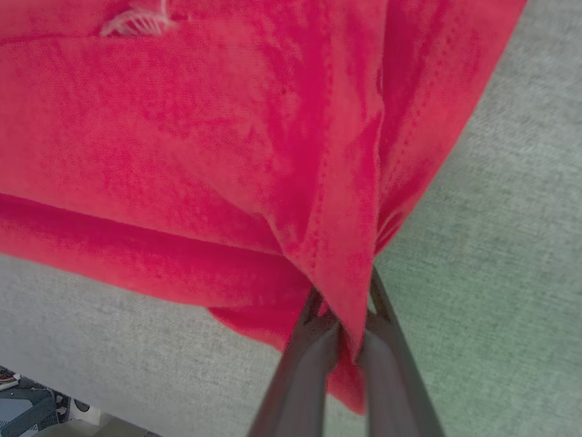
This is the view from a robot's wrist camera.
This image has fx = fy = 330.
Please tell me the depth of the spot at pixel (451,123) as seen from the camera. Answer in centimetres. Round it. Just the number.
8

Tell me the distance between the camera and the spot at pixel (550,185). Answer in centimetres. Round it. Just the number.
8

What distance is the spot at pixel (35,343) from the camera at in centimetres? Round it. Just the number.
16

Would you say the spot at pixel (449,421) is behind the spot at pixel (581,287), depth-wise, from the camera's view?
Yes.

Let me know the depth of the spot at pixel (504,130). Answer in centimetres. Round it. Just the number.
8

